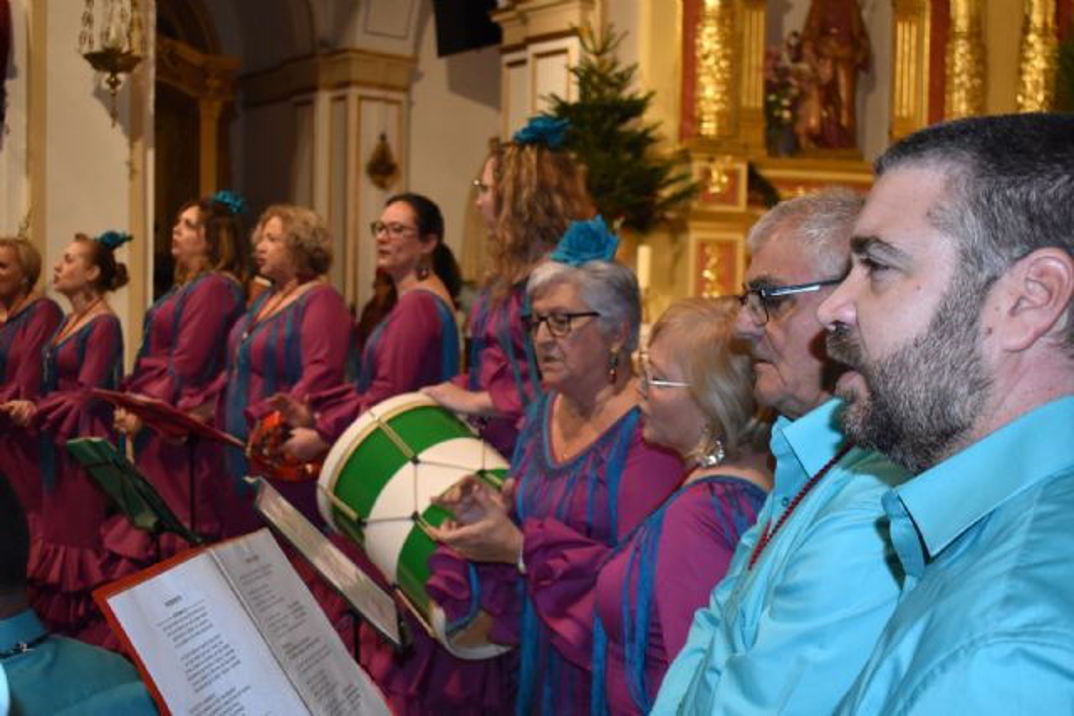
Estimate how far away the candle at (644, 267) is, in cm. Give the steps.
Edge pixels: (644, 243), (643, 290)
Physical size: about 29.6 cm
Size in the image = sqrt((644 - 643)^2 + (290 - 243)^2) = 47 px
Focal length: about 1370 px
Depth = focal length * physical size / size in the image = 1370 * 29.6 / 47 = 862.8 cm
